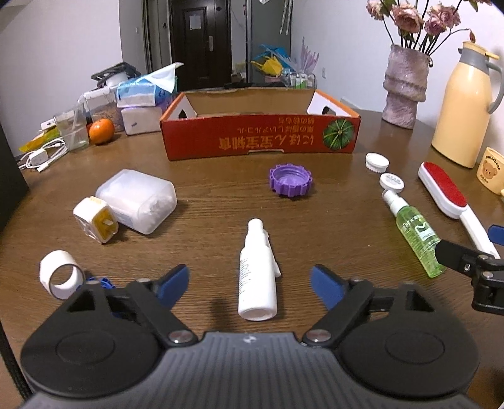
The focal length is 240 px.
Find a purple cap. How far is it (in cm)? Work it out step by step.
Location: (291, 180)
Endpoints: (269, 182), (312, 178)
Span in the image = sqrt((312 - 269)^2 + (182 - 178)^2) = 43 px
Actual span ≈ 5.5 cm
Distance = focal length * actual span / span in the image = 240 * 5.5 / 43 = 30.7 cm
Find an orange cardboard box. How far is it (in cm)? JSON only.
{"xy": [261, 138], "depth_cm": 35.9}
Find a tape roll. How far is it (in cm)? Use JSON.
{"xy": [60, 277], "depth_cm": 18.9}
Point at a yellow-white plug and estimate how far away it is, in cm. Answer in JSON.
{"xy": [96, 220], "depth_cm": 21.1}
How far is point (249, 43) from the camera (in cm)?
238.3
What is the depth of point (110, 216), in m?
0.23
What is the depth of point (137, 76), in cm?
50.2
